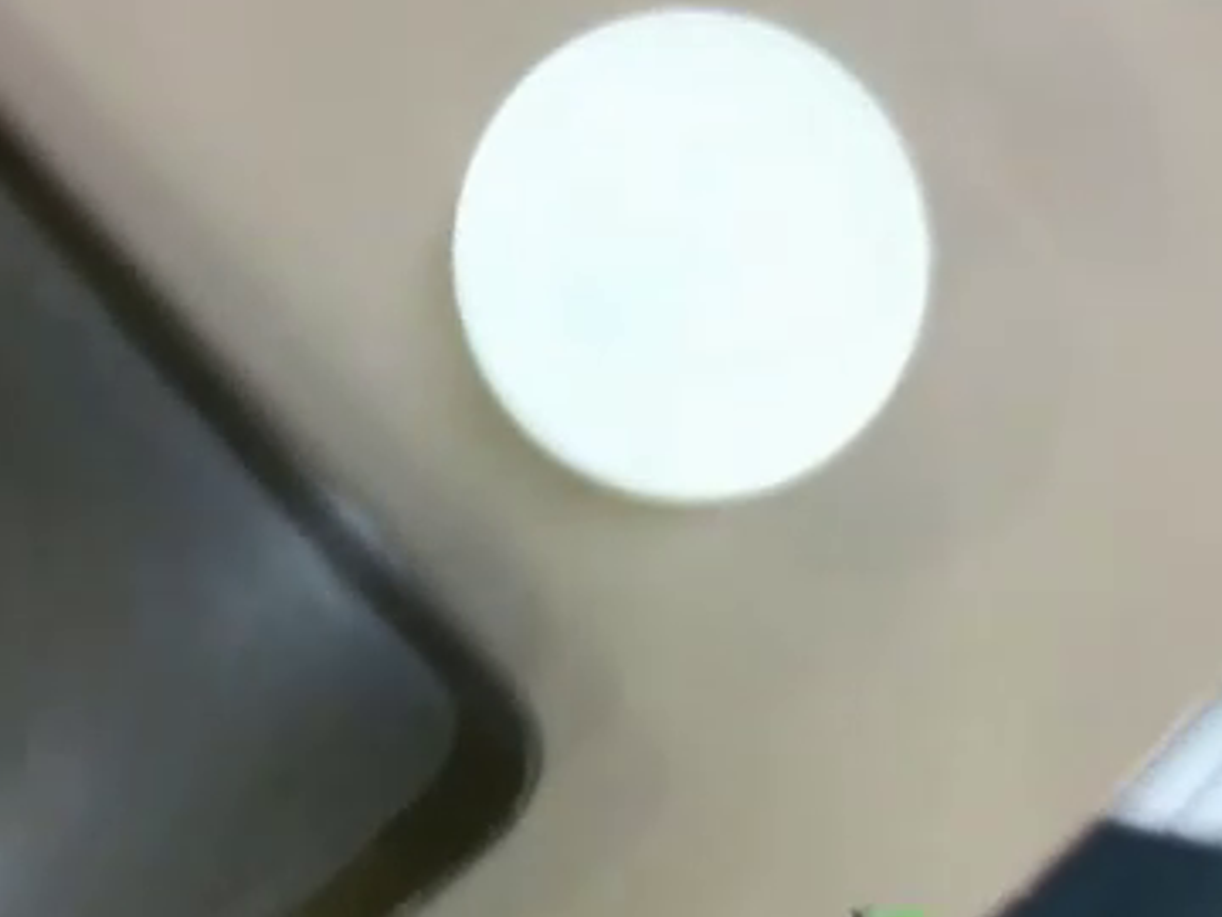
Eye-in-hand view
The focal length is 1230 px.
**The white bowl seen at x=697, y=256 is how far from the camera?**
11.0 in or so.

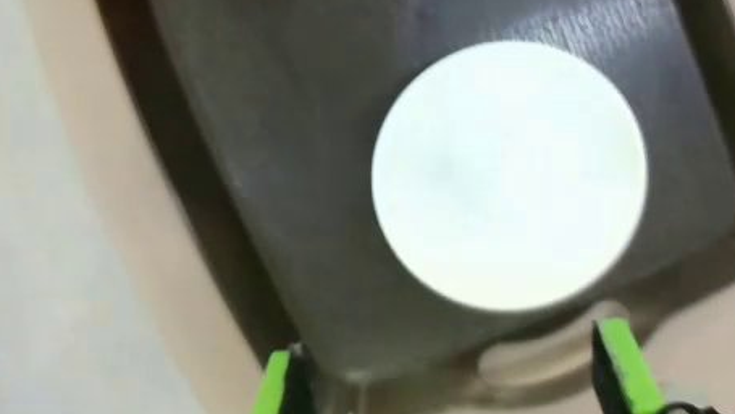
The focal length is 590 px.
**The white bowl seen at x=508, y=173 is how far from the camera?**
9.3 in or so.

